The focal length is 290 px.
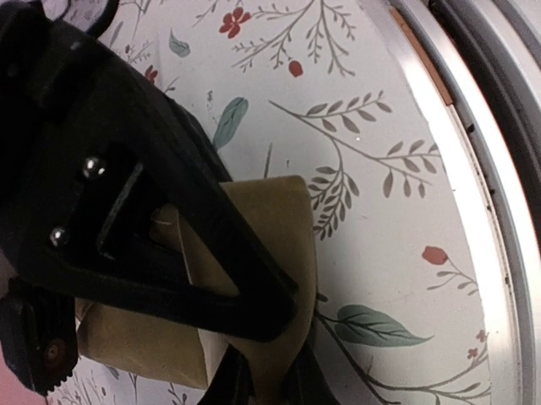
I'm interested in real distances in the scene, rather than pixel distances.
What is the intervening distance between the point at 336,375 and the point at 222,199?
3.09 inches

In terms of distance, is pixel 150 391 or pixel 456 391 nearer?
pixel 456 391

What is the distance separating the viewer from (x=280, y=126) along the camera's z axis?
110 mm

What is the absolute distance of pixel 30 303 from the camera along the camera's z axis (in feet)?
0.271

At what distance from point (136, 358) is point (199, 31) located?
168 mm

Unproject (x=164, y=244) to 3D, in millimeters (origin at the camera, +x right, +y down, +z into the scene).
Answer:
(-37, 16, 97)

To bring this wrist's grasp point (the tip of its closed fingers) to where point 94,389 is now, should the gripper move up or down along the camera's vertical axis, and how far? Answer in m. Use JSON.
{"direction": "down", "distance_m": 0.101}

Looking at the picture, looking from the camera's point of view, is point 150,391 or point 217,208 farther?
point 150,391

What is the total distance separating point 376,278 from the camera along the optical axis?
0.292ft

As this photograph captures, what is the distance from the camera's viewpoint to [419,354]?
0.259ft

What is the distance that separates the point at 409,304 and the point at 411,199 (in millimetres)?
35

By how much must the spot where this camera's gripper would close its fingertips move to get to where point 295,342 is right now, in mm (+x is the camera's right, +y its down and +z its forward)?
(8, -10, -18)

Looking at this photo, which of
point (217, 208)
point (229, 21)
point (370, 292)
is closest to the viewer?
point (217, 208)

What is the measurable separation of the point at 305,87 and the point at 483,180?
8.3cm

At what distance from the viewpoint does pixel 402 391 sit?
79mm

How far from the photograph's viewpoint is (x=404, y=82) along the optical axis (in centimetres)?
8.9

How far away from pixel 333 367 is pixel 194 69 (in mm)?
149

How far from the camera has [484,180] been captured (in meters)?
0.096

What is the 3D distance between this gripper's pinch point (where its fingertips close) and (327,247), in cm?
4.0

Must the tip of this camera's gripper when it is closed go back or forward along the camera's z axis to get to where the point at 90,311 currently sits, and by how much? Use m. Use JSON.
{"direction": "forward", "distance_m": 0.023}

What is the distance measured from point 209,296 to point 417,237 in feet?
0.217

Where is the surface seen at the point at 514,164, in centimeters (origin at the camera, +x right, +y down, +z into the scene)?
(9.6, -1.3, 8.4)

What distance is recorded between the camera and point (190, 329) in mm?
104

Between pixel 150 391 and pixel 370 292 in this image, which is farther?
pixel 150 391

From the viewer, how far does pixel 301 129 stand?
0.347 ft

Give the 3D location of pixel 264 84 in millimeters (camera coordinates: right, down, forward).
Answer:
(-2, -48, 115)

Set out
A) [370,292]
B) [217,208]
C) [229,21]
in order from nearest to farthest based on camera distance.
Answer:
[217,208], [370,292], [229,21]
